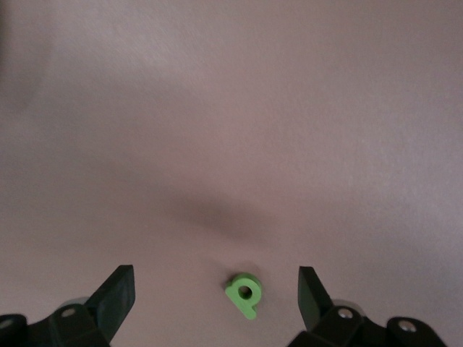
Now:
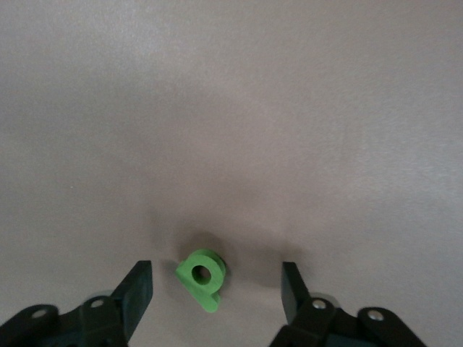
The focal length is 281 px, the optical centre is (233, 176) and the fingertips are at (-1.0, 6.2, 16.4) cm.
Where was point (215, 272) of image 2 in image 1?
[255, 290]
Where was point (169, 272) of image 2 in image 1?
[219, 290]
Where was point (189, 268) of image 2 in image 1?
[235, 288]
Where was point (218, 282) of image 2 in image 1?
[257, 297]
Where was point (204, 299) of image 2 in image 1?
[246, 310]
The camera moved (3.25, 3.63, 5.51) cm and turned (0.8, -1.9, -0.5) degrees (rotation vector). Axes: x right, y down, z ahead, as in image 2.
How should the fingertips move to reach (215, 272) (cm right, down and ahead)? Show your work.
In image 1: (255, 290)
Lens distortion: small
Corrected for the turn = (255, 290) rotated by (-0.8, 1.9, 0.5) degrees = (264, 295)
Shift in x = 264 − 215 = 49 px
Pixels from centre = 264 − 233 = 31 px
Depth = (focal length × move right − pixels from centre × move ahead) ÷ shift = (281 × 3.25 − 31 × 5.51) ÷ 49 = (913.25 − 170.81) ÷ 49 = 742.44 ÷ 49 = 15.2 cm
Right of the camera = (x − centre x) × depth ÷ focal length = (215 − 233) × 15.2 ÷ 281 = -1.0 cm
Down from the camera = (y − centre y) × depth ÷ focal length = (272 − 176) × 15.2 ÷ 281 = 5.2 cm
From the fingertips = (right, down, depth) − fingertips = (-1.0, 5.2, 15.2) − (-1.0, 6.2, 16.4) = (0.0, -1.0, -1.2) cm
Between the fingers? maybe
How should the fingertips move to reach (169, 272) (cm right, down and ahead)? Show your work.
In image 1: (219, 290)
Lens distortion: small
Corrected for the turn = (219, 290) rotated by (-0.8, 1.9, 0.5) degrees = (227, 294)
Shift in x = 227 − 169 = 58 px
Pixels from centre = 227 − 233 = -6 px
Depth = (focal length × move right − pixels from centre × move ahead) ÷ shift = (281 × 3.25 − (-6) × 5.51) ÷ 58 = (913.25 − (-33.06)) ÷ 58 = 946.31 ÷ 58 = 16.3 cm
Right of the camera = (x − centre x) × depth ÷ focal length = (169 − 233) × 16.3 ÷ 281 = -3.7 cm
Down from the camera = (y − centre y) × depth ÷ focal length = (272 − 176) × 16.3 ÷ 281 = 5.6 cm
From the fingertips = (right, down, depth) − fingertips = (-3.7, 5.6, 16.3) − (-1.0, 6.2, 16.4) = (-2.7, -0.6, -0.1) cm
Between the fingers? maybe
